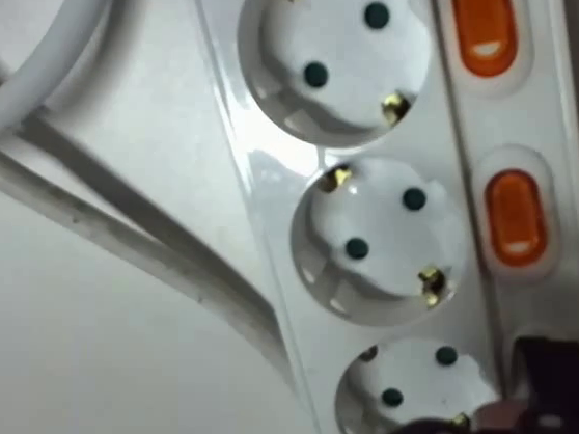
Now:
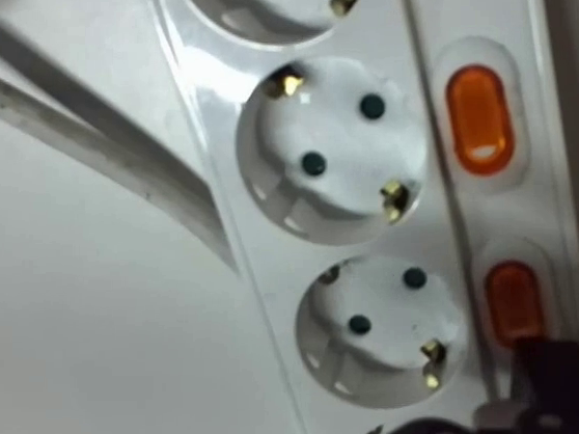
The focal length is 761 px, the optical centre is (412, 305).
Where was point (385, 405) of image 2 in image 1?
out of view
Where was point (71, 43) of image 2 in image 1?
[139, 162]
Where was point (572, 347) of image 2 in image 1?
on the gripper
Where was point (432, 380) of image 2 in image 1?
out of view
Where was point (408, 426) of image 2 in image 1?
on the gripper
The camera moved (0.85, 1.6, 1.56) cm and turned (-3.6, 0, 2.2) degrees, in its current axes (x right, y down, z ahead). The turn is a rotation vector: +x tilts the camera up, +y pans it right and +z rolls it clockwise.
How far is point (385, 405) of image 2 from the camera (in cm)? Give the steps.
Match in image 1: out of view, so can't triangulate
Depth by eye ≈ 18.0 cm
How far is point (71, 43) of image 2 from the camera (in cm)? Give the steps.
Match in image 1: (139, 162)
Lens distortion: small
Corrected for the turn = (139, 162) rotated by (3.6, 0, -2.2) degrees = (129, 123)
Parallax in y = 123 - 43 = 80 px
Pixels from centre = 123 - 305 = -182 px
Depth = (focal length · move down - pixels from centre · move ahead) / parallax = (761 · 1.6 - (-182) · 1.56) / 80 = (1217.6 - (-283.92)) / 80 = 1501.52 / 80 = 18.8 cm
